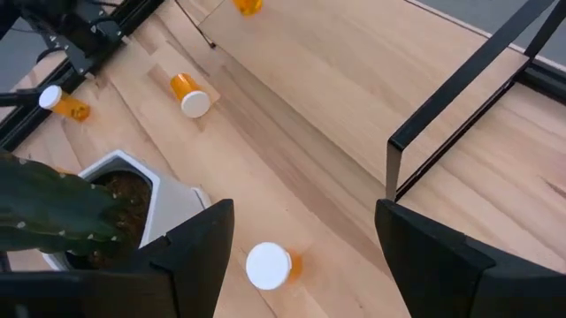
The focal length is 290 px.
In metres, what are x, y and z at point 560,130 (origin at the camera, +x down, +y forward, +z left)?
(-0.032, 0.298, -0.294)

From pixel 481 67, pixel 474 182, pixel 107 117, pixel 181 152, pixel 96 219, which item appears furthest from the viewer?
pixel 107 117

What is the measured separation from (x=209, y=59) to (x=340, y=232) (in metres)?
0.37

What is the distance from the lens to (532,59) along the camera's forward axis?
0.970 feet

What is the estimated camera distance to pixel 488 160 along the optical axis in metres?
0.31

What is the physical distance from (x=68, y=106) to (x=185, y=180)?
0.30m

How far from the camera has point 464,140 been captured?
324 millimetres

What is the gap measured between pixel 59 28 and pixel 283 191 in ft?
1.69

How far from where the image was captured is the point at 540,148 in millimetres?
298

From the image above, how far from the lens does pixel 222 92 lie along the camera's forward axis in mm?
468

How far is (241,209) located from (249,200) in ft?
0.06

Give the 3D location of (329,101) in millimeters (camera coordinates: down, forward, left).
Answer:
(-73, 348, -60)

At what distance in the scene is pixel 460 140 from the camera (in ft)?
1.07

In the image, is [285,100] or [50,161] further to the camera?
[50,161]

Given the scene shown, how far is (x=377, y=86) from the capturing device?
33.5 centimetres

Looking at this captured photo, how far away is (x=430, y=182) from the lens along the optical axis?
1.057ft

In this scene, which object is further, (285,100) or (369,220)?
(285,100)
